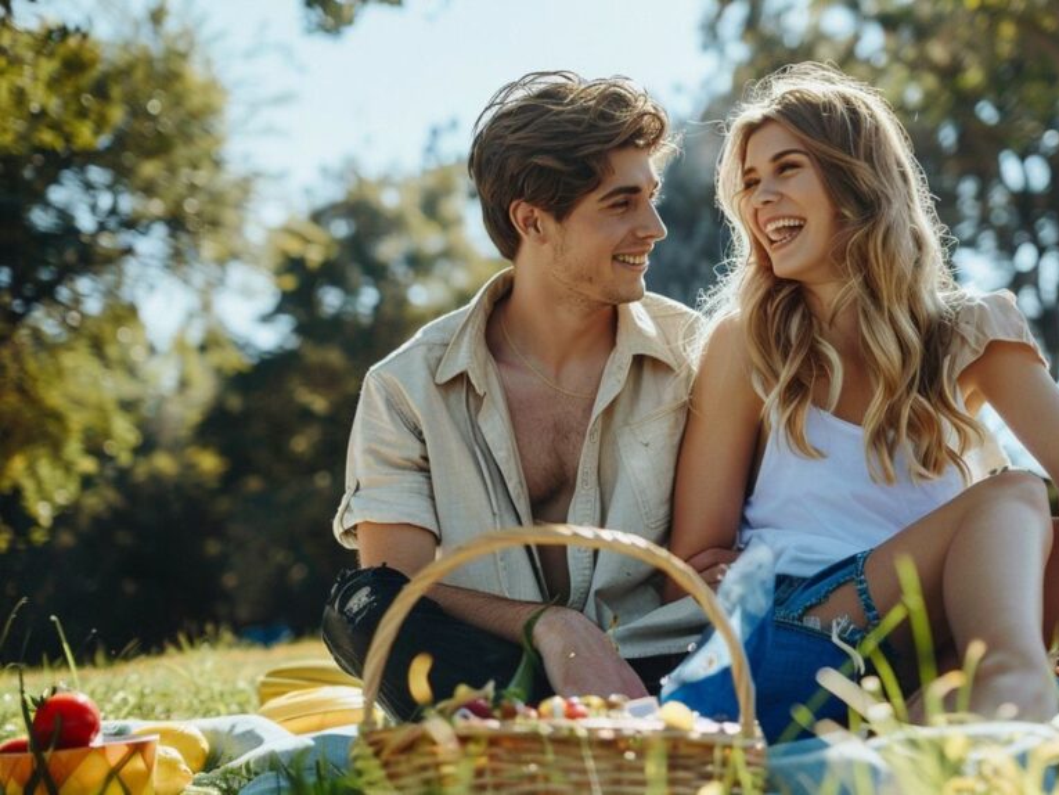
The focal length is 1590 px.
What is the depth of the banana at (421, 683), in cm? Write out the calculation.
Edges: (423, 652), (423, 706)
Real size ≈ 8.2 cm
Size in pixels = 706 − 652 = 54 px
Depth = focal length × real size / size in pixels = 1590 × 8.2 / 54 = 241.4 cm
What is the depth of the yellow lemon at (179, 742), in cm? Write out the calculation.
Edges: (144, 722), (206, 765)
Real size ≈ 18.9 cm
Size in pixels = √((206 − 144)² + (765 − 722)²) = 75 px
Depth = focal length × real size / size in pixels = 1590 × 18.9 / 75 = 400.7 cm
